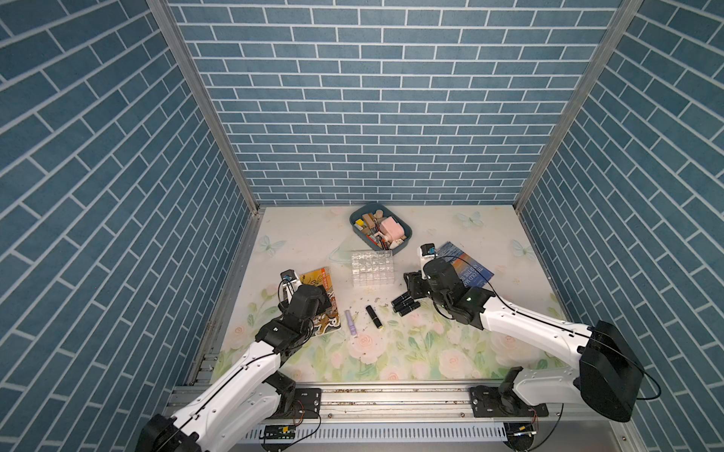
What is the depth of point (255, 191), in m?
1.208
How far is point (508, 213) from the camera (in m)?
1.223
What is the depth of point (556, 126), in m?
0.980
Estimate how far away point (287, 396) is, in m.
0.657
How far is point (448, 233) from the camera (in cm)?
116.0
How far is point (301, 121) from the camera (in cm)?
96.6
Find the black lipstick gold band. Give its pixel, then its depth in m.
(378, 322), 0.893 m
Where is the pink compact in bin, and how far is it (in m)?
(389, 226), 1.068 m
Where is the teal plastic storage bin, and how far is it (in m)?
(377, 225), 1.118 m
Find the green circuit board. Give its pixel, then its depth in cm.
(276, 430), 72.5 cm
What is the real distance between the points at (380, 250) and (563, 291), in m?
0.669
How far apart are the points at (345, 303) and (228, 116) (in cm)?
75.4
